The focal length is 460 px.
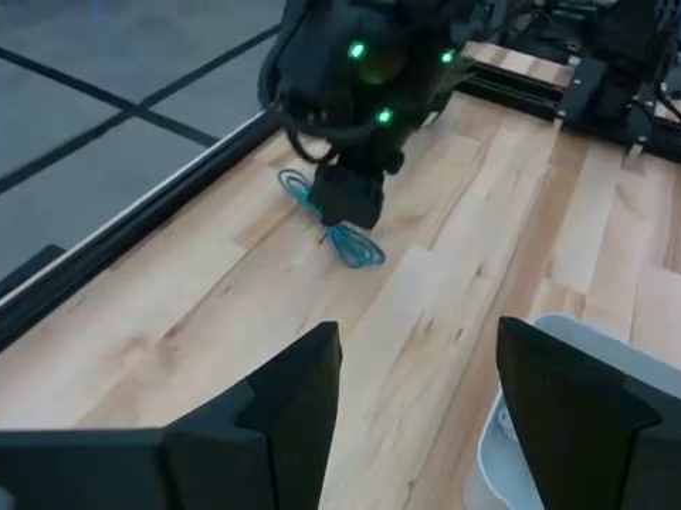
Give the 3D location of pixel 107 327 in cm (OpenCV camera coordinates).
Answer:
(-18.8, 5.9, 38.5)

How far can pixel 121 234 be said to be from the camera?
1.431ft

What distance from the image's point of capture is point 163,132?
1932mm

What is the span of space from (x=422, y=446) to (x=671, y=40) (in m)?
0.525

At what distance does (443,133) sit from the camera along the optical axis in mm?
594

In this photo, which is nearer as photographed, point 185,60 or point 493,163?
point 493,163

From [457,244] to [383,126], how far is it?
0.561 feet

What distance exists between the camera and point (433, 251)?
455mm

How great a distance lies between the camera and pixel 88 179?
68.21 inches

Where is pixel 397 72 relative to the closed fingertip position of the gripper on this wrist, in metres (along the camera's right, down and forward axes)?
(0.020, -0.141, 0.196)

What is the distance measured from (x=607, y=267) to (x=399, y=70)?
1.010ft

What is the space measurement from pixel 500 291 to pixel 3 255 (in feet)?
5.231

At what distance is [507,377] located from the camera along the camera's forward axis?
0.096 metres

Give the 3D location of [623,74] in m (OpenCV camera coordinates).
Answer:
(0.356, -0.228, 0.550)

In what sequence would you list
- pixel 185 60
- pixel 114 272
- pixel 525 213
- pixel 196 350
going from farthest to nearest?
pixel 185 60, pixel 525 213, pixel 114 272, pixel 196 350

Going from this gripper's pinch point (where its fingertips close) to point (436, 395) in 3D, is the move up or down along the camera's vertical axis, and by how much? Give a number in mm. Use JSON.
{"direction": "down", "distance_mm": 90}

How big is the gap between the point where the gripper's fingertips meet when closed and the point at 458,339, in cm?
29.6

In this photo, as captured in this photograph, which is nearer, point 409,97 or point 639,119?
point 409,97

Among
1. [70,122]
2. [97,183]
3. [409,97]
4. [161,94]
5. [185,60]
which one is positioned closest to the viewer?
[409,97]

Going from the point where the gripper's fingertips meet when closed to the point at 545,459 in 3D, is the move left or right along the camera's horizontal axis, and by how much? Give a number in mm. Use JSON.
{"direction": "right", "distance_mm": 18}

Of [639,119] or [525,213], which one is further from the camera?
[639,119]

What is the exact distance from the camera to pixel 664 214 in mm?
505

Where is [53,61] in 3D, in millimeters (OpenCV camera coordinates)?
(-1353, -916, 2273)

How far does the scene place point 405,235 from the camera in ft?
1.538

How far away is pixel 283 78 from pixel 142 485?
0.303 meters

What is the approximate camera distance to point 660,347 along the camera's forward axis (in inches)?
15.19

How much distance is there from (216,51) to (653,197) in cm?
233.9
